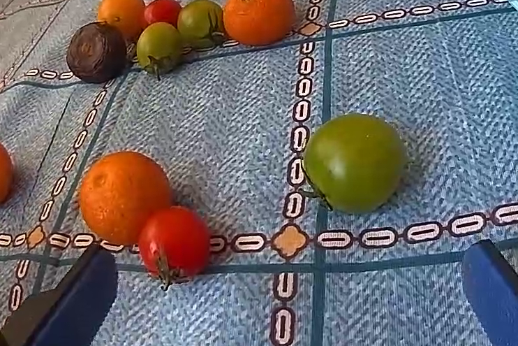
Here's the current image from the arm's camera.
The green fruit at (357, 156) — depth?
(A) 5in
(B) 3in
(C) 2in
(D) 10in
(A) 5in
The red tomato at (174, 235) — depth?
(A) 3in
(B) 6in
(B) 6in
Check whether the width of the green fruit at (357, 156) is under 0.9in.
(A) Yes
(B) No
(B) No
